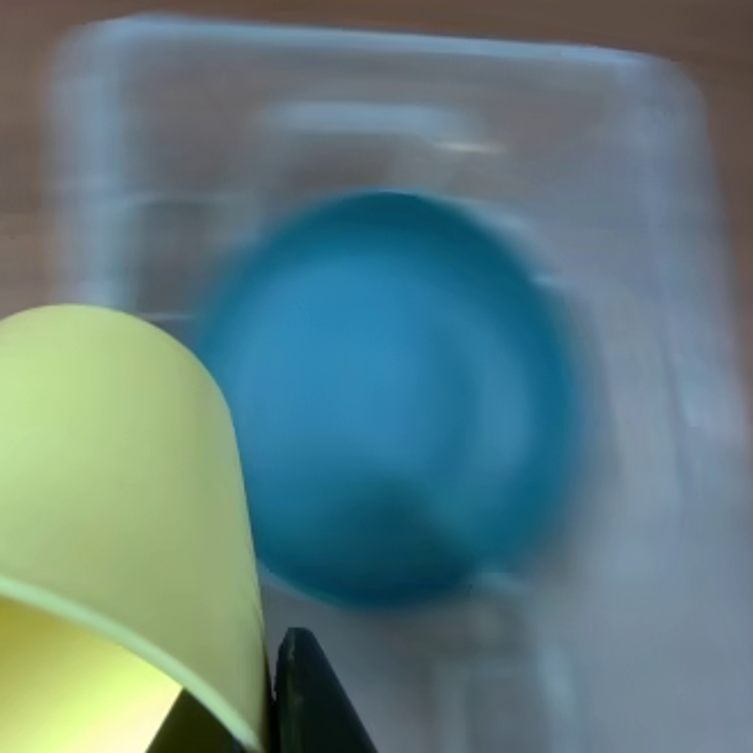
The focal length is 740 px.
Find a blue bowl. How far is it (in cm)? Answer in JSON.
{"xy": [384, 343], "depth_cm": 39.0}
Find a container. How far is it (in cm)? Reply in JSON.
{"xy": [571, 692], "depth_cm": 41.7}
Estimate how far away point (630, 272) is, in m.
0.469
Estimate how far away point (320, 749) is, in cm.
6.3
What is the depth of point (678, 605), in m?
0.438
